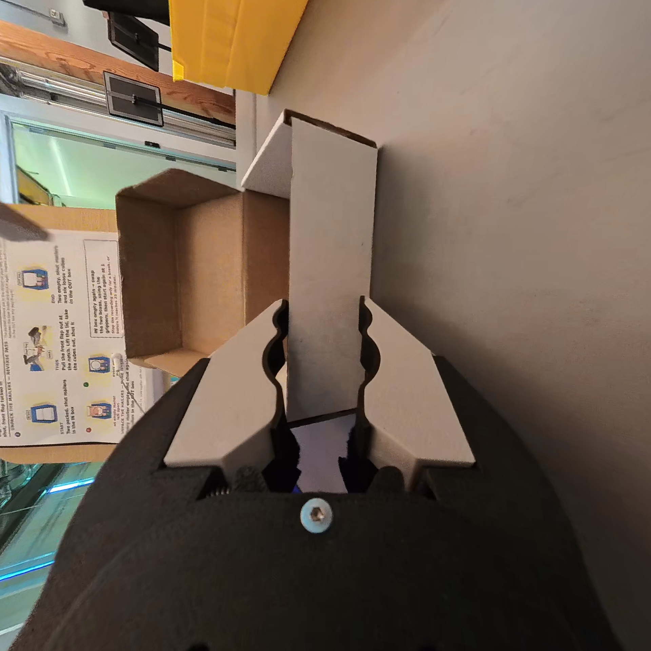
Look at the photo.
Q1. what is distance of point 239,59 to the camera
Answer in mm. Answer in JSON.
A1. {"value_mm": 277}

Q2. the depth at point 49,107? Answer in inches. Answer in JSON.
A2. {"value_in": 114.3}

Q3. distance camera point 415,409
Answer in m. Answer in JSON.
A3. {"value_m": 0.075}

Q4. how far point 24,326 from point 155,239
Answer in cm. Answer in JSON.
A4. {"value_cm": 24.9}

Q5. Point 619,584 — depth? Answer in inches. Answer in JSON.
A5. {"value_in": 2.7}

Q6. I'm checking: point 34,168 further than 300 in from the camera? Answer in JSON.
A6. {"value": false}

